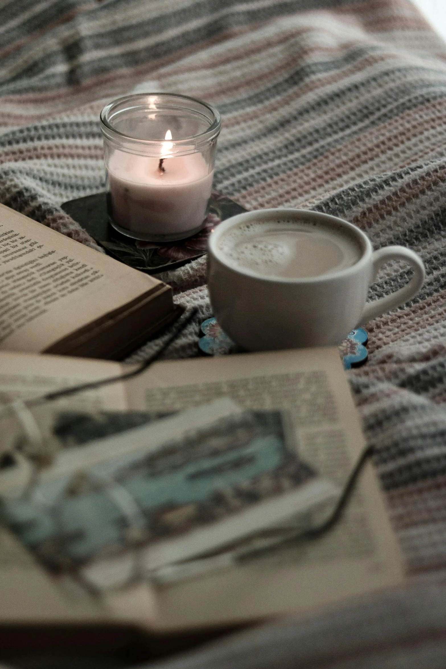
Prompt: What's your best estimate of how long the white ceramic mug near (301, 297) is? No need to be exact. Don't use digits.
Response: Eleven centimetres.

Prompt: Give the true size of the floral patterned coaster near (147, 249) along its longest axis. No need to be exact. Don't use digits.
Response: Twelve centimetres.

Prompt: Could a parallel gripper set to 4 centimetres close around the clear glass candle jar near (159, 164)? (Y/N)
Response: N.

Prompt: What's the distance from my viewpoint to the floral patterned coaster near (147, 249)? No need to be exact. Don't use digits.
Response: Sixty-eight centimetres.

